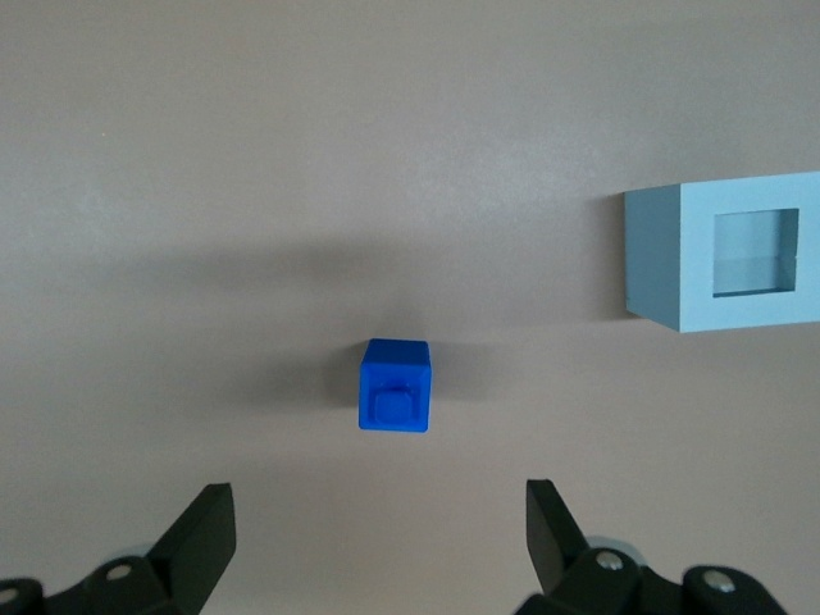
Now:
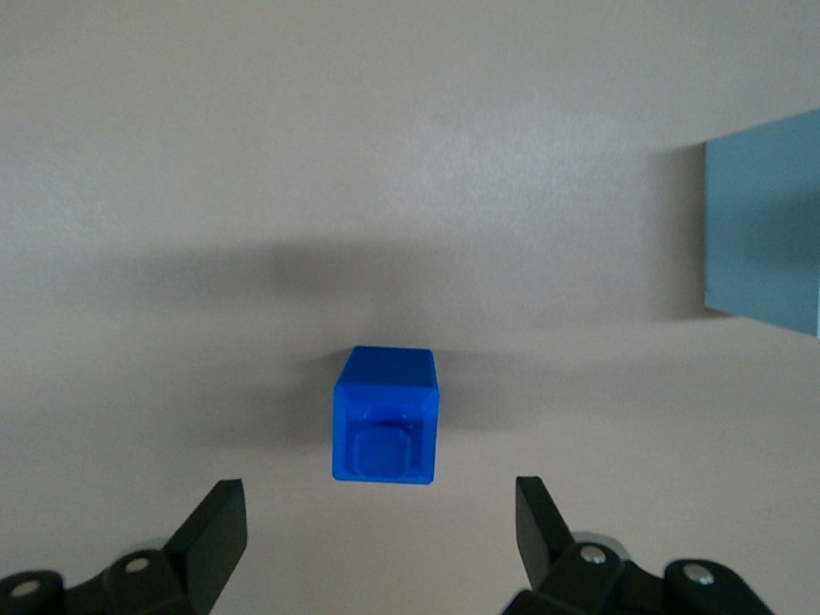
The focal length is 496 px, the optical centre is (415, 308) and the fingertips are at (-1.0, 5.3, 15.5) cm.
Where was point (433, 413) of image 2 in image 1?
[427, 383]
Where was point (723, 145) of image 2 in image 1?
[636, 196]
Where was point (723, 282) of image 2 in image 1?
[636, 293]
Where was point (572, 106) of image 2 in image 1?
[528, 167]
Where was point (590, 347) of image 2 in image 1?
[543, 340]
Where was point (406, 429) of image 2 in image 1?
[409, 393]
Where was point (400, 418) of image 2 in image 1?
[405, 385]
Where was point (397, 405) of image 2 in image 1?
[403, 377]
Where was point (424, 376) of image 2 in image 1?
[422, 359]
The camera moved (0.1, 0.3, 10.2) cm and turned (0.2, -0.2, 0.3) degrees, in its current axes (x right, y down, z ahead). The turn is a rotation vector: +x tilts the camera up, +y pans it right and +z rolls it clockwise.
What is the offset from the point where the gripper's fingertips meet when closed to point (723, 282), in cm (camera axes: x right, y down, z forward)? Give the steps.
In image 1: (636, 293)
Lens distortion: small
Without the rotation = (636, 293) rotated by (-0.2, 0.2, -0.3) degrees = (638, 294)
Disparity in x = 638 - 723 = -85 px
Pixels from centre = 638 - 415 = 223 px
Depth = (focal length * move right - pixels from centre * move ahead) / disparity = (496 * 0.1 - 223 * 10.2) / (-85) = (49.6 - 2274.6) / (-85) = -2225 / (-85) = 26.2 cm
Right of the camera ≈ 16.5 cm
Down from the camera ≈ -1.4 cm
From the fingertips = (right, down, depth) - fingertips = (16.5, -1.4, 26.2) - (-1.0, 5.3, 15.5) = (17.5, -6.7, 10.7) cm
Between the fingers? no
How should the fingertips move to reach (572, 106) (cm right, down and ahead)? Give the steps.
In image 1: (528, 167)
Lens distortion: small
Without the rotation = (528, 167) rotated by (-0.2, 0.2, -0.3) degrees = (529, 168)
Disparity in y = 168 - 106 = 62 px
Pixels from centre = 168 - 308 = -140 px
Depth = (focal length * move down - pixels from centre * move ahead) / disparity = (496 * 0.3 - (-140) * 10.2) / 62 = (148.8 - (-1428)) / 62 = 1576.8 / 62 = 25.4 cm
Right of the camera = (x - centre x) * depth / focal length = (572 - 415) * 25.4 / 496 = 8.0 cm
Down from the camera = (y - centre y) * depth / focal length = (106 - 308) * 25.4 / 496 = -10.3 cm
From the fingertips = (right, down, depth) - fingertips = (8.0, -10.3, 25.4) - (-1.0, 5.3, 15.5) = (9.0, -15.6, 9.9) cm
Between the fingers? no
